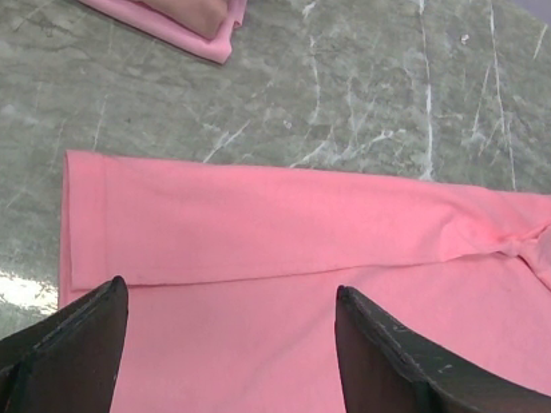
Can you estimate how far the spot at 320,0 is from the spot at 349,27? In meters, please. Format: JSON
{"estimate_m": 0.036}

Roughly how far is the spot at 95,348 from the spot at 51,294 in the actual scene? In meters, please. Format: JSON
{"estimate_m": 0.217}

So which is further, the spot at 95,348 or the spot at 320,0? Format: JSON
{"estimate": "spot at 320,0"}

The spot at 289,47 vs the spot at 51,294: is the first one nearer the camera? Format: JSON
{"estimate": false}

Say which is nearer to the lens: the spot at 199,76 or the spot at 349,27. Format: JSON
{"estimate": "spot at 199,76"}

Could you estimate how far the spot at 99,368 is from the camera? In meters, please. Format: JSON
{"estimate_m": 0.121}

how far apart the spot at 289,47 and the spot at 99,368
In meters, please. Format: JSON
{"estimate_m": 0.377}

